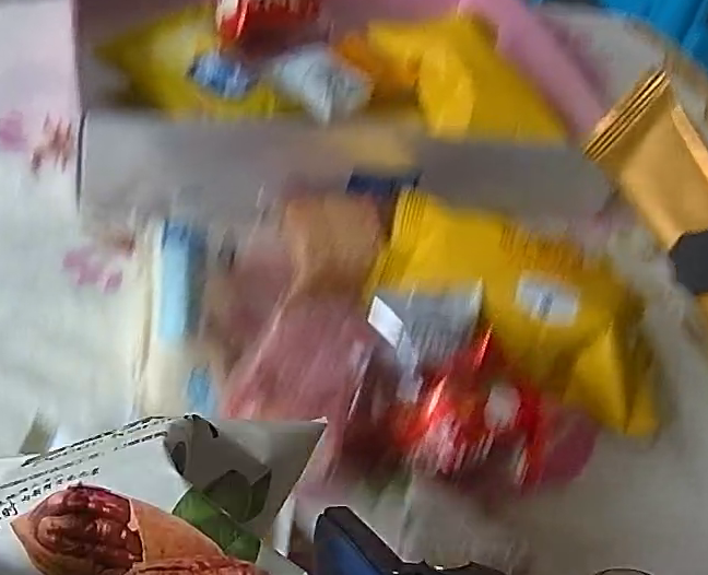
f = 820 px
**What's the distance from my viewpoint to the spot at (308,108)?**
~37.8 cm

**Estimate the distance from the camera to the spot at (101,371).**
~26.8 cm

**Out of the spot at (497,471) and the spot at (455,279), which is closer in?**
the spot at (497,471)

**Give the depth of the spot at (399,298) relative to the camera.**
~28.1 cm

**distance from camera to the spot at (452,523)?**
~21.9 cm

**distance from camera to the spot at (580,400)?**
~29.4 cm

